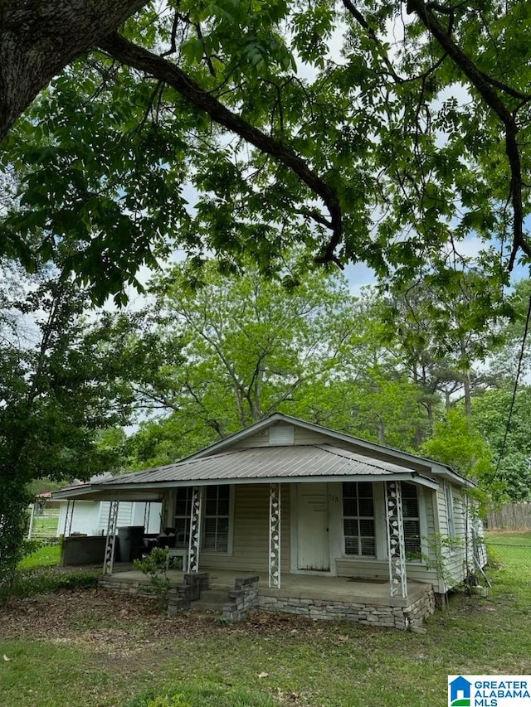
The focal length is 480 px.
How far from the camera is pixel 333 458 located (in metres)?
9.91

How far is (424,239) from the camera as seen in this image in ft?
19.2

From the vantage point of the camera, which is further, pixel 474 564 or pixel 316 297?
pixel 316 297

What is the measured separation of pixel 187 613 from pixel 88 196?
7621 mm

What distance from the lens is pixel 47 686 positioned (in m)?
5.02

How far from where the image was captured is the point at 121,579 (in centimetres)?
1034

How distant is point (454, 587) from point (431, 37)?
10646mm

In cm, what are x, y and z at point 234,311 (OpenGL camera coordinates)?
(-129, 175, -1969)

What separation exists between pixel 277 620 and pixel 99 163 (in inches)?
296

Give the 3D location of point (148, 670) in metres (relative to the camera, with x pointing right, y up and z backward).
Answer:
(-1.35, -3.67, -5.49)

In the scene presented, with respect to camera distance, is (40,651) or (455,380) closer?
(40,651)

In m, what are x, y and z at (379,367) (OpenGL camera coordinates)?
(5.27, -0.65, -21.97)

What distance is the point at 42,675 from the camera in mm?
5320

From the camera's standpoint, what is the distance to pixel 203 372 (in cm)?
1941

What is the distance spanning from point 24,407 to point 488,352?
8224 millimetres

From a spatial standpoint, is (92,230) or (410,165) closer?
(92,230)

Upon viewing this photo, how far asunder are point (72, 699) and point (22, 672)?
1123 millimetres

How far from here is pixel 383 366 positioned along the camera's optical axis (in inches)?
948

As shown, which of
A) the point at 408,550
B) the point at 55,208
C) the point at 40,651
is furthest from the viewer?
the point at 408,550

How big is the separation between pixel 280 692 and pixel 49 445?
21.1ft

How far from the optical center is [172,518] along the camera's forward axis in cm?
1327

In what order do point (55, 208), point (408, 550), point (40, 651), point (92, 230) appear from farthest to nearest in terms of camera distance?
point (408, 550), point (40, 651), point (92, 230), point (55, 208)

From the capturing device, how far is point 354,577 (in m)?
10.4
